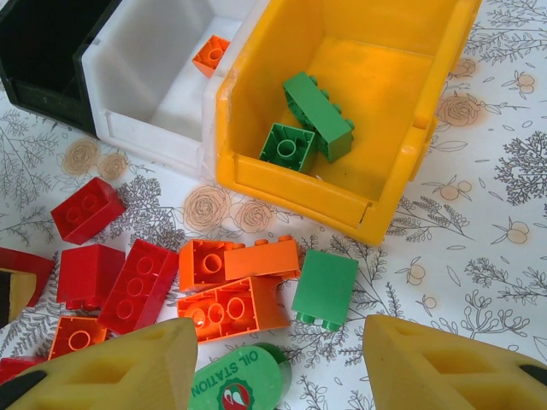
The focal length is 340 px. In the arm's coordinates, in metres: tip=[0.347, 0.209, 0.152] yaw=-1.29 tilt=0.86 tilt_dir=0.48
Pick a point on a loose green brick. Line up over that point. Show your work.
Loose green brick: at (325, 289)
Spot straight below the gripper: (325, 337)
Error right in the picture ~ 0.004 m
Error up in the picture ~ 0.026 m
Picture right, in the arm's axes = (cos(yaw), sin(yaw)) = (cos(-1.29), sin(-1.29)) = (0.277, -0.961)
Picture up, in the arm's axes = (-sin(yaw), cos(yaw)) = (0.961, 0.277)
Move = error right * picture right + error up * picture up = 0.004 * (0.277, -0.961) + 0.026 * (0.961, 0.277) = (0.026, 0.003) m
New position = tip + move = (0.347, 0.209) + (0.026, 0.003) = (0.373, 0.212) m
Length of the move = sqrt(0.026**2 + 0.003**2) = 0.026 m
Lined up already (within 0.02 m)? 0.026 >= 0.02, so no
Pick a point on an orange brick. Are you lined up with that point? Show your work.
Orange brick: at (210, 54)
Spot straight below the gripper: (325, 337)
Error right in the picture ~ -0.079 m
Error up in the picture ~ 0.230 m
Picture right, in the arm's axes = (cos(yaw), sin(yaw)) = (cos(-1.29), sin(-1.29)) = (0.277, -0.961)
Picture up, in the arm's axes = (-sin(yaw), cos(yaw)) = (0.961, 0.277)
Move = error right * picture right + error up * picture up = -0.079 * (0.277, -0.961) + 0.230 * (0.961, 0.277) = (0.199, 0.140) m
New position = tip + move = (0.347, 0.209) + (0.199, 0.140) = (0.546, 0.349) m
Length of the move = sqrt(0.199**2 + 0.140**2) = 0.243 m
Lined up (within 0.02 m)? 0.243 >= 0.02, so no
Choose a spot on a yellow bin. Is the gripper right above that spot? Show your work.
Yellow bin: at (291, 184)
Spot straight below the gripper: (325, 337)
Error right in the picture ~ -0.011 m
Error up in the picture ~ 0.091 m
Picture right, in the arm's axes = (cos(yaw), sin(yaw)) = (cos(-1.29), sin(-1.29)) = (0.277, -0.961)
Picture up, in the arm's axes = (-sin(yaw), cos(yaw)) = (0.961, 0.277)
Move = error right * picture right + error up * picture up = -0.011 * (0.277, -0.961) + 0.091 * (0.961, 0.277) = (0.084, 0.036) m
New position = tip + move = (0.347, 0.209) + (0.084, 0.036) = (0.431, 0.245) m
Length of the move = sqrt(0.084**2 + 0.036**2) = 0.091 m
Lined up (within 0.02 m)? 0.091 >= 0.02, so no
